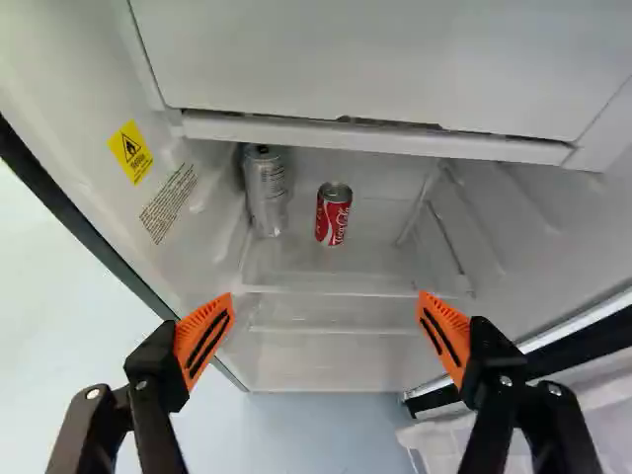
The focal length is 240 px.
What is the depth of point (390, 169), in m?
0.506
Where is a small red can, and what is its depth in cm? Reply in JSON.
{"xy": [334, 197], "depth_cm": 36.4}
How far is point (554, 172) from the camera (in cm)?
26.1
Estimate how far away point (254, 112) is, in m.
0.172
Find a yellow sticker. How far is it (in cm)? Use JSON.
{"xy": [128, 145], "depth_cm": 15.3}
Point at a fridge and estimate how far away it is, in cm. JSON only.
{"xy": [472, 122], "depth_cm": 18.1}
